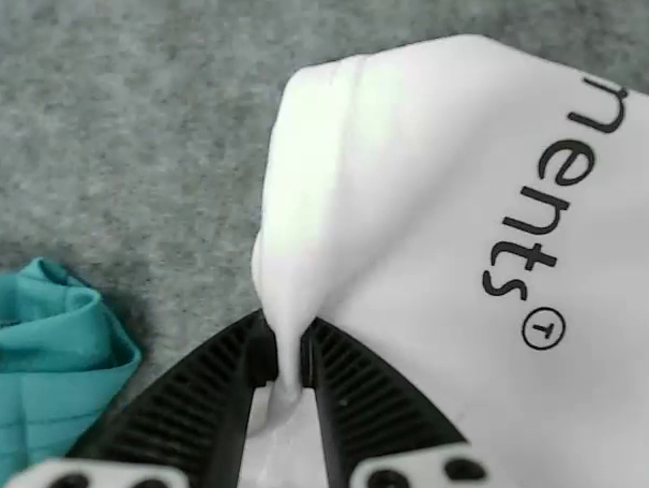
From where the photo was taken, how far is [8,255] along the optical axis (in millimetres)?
131

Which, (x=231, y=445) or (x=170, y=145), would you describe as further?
(x=170, y=145)

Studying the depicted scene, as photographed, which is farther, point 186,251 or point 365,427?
point 186,251

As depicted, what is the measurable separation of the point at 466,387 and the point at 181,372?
0.075 metres

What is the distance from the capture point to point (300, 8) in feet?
0.393

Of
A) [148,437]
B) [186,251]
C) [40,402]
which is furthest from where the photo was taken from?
[186,251]

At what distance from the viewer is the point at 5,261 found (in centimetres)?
13.1

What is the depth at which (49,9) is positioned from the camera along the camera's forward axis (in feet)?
0.394

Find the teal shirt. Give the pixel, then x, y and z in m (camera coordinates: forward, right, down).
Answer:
(40, 349), at (0.113, -0.067, 0.025)

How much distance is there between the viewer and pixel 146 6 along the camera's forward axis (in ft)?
0.393

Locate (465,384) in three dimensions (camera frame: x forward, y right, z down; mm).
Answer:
(131, 37, 37)

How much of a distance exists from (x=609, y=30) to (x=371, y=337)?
9.5 cm

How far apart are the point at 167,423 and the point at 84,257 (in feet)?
0.213

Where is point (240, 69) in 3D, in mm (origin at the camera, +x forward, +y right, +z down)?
(122, -21, -44)

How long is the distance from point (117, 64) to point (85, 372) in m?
0.077

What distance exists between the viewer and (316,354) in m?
0.108

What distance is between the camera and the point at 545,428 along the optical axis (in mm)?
134

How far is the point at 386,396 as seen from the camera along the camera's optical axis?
0.094m
